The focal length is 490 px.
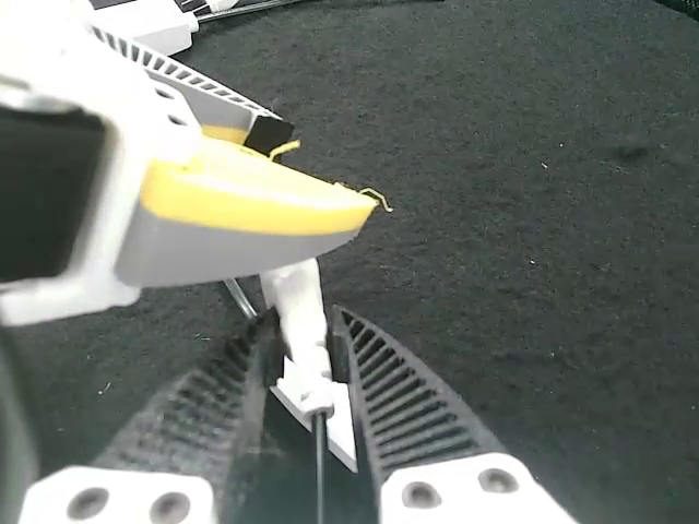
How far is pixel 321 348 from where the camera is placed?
4.99 inches

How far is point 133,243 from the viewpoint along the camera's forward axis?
0.086 m

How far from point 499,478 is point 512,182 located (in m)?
0.206

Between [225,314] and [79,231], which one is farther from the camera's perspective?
[225,314]

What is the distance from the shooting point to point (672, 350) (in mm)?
214

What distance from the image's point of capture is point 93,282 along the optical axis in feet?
0.283

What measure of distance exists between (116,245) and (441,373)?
5.84 inches

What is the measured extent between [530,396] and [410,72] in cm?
20.1

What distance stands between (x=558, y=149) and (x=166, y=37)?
230 mm

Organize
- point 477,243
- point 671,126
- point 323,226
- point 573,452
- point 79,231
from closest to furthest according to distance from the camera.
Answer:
point 79,231, point 323,226, point 573,452, point 477,243, point 671,126

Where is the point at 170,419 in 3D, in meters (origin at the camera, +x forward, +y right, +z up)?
(0.089, -0.031, -0.029)

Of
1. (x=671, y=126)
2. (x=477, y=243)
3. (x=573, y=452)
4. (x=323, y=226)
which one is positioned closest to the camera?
(x=323, y=226)

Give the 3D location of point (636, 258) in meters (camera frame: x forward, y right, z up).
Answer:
(0.240, 0.141, -0.002)

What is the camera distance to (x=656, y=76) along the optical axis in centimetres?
31.7

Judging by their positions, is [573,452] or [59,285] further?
[573,452]

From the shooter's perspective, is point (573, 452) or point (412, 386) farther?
point (573, 452)

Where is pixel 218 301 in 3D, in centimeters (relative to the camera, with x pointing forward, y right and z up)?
(21.3, -5.3, -2.0)

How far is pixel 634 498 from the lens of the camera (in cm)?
18.0

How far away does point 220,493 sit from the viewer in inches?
2.98

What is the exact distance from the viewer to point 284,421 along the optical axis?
18.7cm

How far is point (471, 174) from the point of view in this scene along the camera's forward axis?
0.262m

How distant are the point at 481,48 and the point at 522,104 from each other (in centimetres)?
5.4

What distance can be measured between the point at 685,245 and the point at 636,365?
0.257ft
